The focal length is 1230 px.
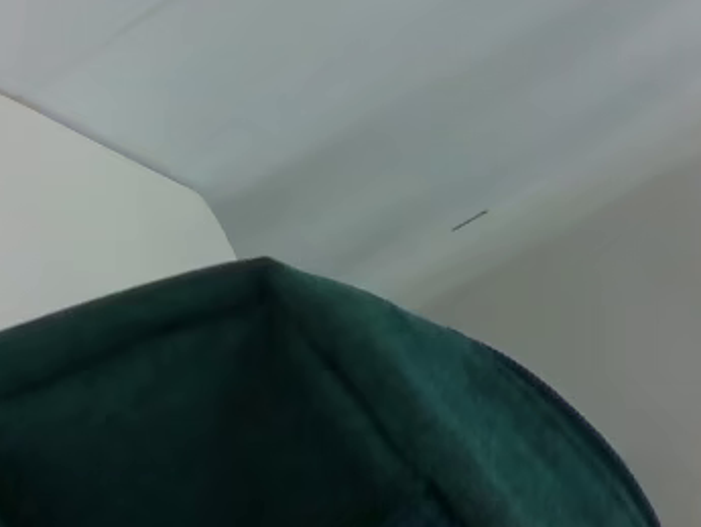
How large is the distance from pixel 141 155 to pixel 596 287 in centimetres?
98.8

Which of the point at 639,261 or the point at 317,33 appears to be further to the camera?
the point at 639,261

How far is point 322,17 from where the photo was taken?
0.682m

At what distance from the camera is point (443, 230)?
129.6 centimetres

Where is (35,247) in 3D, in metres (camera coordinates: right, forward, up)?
(-0.140, 0.543, 0.007)

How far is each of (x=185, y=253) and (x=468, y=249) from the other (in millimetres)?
737

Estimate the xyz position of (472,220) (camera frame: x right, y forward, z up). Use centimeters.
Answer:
(12.9, 131.9, 4.5)

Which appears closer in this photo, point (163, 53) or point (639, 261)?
point (163, 53)

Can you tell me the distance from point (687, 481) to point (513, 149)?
0.672 m

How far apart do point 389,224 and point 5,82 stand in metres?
0.623

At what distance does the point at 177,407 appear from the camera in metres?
0.178

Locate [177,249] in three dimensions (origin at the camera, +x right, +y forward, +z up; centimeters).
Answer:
(-10.3, 73.2, 0.9)

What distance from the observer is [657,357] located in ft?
5.281

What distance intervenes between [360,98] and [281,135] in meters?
0.059

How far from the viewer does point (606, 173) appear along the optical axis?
56.31 inches

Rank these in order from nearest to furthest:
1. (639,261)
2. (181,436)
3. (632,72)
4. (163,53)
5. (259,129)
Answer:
(181,436) < (163,53) < (259,129) < (632,72) < (639,261)

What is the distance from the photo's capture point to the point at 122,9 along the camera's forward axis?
1.879 feet

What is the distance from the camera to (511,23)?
0.828 metres

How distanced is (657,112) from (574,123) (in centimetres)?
16.1

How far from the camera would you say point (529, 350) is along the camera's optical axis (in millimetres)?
1626

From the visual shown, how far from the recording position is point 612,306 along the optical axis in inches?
63.54

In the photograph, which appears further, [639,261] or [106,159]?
[639,261]

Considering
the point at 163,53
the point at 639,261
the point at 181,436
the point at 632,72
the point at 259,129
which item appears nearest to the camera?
the point at 181,436
